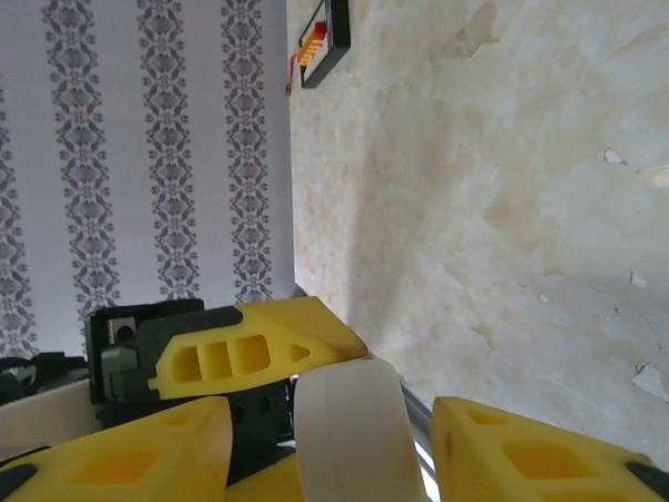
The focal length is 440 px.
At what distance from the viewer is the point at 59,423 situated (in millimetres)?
146

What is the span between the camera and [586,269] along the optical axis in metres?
0.211

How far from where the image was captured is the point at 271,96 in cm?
79.1

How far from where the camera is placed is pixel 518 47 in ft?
0.794

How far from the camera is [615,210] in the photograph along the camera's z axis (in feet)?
0.637

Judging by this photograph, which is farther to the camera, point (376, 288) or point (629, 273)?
point (376, 288)

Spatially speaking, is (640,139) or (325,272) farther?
(325,272)

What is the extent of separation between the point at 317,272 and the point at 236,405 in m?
0.482

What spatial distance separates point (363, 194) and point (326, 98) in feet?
0.549

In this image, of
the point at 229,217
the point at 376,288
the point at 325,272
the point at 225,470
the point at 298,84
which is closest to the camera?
the point at 225,470

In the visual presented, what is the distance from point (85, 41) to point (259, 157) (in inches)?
12.89

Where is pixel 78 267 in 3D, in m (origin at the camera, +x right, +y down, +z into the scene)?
(-0.433, 0.028, 0.729)

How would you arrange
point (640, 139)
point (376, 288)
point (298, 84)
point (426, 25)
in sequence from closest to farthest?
point (640, 139) < point (426, 25) < point (376, 288) < point (298, 84)

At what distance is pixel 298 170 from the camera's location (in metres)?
0.725

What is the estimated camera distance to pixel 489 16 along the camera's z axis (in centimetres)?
26.1

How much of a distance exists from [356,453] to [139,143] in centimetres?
75.5

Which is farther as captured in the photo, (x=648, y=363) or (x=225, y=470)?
(x=648, y=363)

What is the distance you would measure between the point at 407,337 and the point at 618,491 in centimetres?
33.9

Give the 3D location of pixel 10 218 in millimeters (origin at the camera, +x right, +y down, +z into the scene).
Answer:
(-518, -52, 686)

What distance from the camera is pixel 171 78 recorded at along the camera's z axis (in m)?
0.735

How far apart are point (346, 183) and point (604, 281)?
0.342 meters

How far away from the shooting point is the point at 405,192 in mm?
379

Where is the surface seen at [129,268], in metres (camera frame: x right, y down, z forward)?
(-0.358, 0.031, 0.757)
